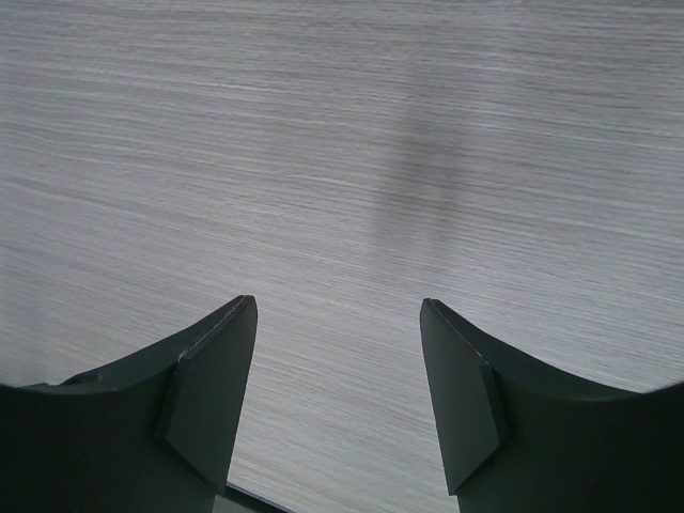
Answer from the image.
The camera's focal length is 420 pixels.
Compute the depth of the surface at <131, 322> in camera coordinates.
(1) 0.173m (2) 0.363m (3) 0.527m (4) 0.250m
2

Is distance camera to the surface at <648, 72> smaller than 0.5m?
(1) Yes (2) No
1

